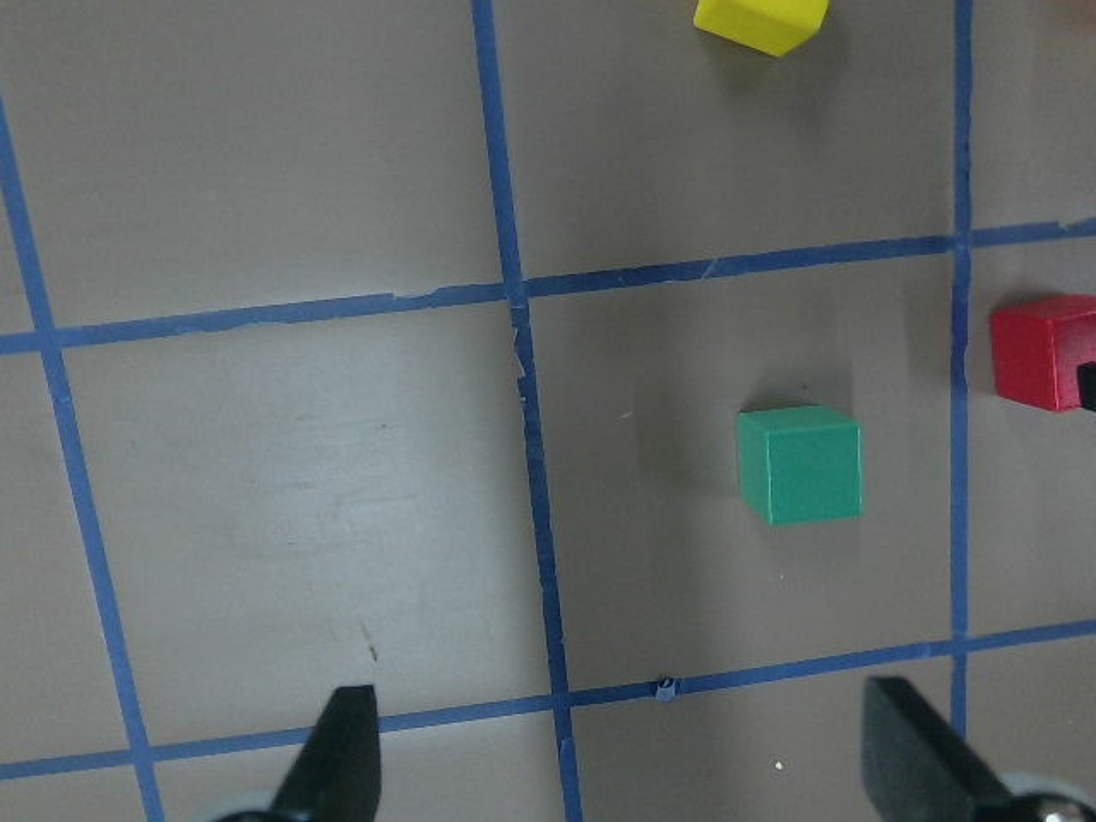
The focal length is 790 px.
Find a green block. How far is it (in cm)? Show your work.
Position in the image: (800, 475)
Endpoints: (741, 468), (860, 461)
Span in pixels = sqrt((860 - 741)^2 + (468 - 461)^2) = 119 px
Actual span ≈ 6.2 cm
Distance = focal length * actual span / span in pixels = 790 * 6.2 / 119 = 41.2 cm
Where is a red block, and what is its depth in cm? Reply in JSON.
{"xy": [1045, 338], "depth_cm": 40.1}
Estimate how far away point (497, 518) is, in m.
0.445
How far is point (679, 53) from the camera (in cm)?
40.3
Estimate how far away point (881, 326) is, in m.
0.438
